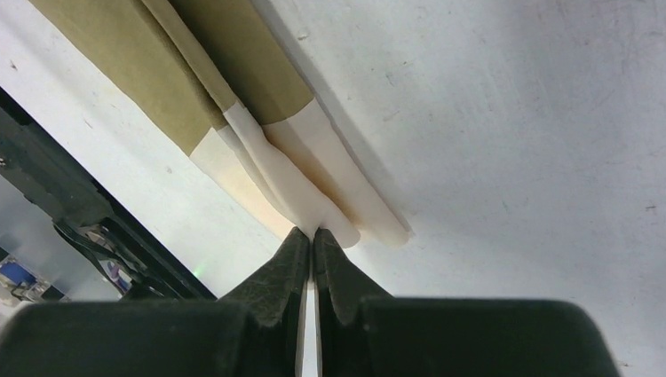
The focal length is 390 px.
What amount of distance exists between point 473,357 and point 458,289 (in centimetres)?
16.2

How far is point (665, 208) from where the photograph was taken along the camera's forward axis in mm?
114

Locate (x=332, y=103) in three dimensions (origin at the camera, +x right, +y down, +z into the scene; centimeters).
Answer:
(0.0, -3.0, 13.7)

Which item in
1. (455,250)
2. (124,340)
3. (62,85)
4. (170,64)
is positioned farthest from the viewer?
(62,85)

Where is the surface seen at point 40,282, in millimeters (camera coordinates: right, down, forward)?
(-557, 179, 704)

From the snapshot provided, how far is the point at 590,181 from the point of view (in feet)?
0.387

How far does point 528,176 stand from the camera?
126mm

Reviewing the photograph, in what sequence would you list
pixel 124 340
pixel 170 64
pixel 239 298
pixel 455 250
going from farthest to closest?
pixel 455 250 > pixel 170 64 > pixel 239 298 > pixel 124 340

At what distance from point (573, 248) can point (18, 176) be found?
0.417 meters

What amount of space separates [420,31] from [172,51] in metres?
0.086

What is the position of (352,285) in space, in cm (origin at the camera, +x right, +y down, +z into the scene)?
(0.4, 2.2, 8.7)

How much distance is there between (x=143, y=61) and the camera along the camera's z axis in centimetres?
14.5

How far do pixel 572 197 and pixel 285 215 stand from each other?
0.101m

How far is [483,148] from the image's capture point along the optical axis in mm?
125

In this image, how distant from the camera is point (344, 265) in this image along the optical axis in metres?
0.101

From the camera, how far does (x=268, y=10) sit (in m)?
0.121

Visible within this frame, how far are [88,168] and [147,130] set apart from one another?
0.100 metres

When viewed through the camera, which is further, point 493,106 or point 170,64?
point 170,64

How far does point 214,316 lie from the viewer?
0.106ft

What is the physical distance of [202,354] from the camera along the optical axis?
0.100 feet

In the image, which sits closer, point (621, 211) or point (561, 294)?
point (621, 211)

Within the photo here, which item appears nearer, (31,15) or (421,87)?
(421,87)

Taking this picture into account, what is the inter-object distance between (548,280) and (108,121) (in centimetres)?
22.9
